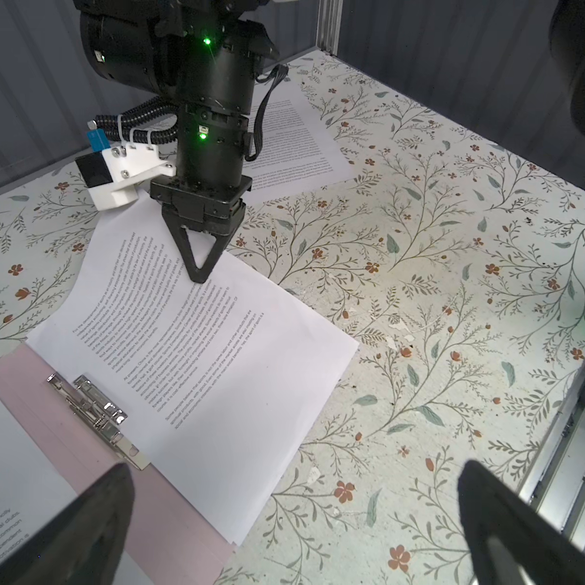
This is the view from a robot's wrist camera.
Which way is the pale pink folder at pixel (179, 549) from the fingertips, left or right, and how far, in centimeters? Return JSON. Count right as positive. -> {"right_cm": -9.6}
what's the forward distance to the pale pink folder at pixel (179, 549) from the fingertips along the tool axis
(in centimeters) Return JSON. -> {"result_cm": 9.6}
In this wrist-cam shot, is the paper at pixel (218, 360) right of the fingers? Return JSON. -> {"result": false}
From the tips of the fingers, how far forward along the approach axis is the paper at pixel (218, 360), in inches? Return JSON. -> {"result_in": 9.1}
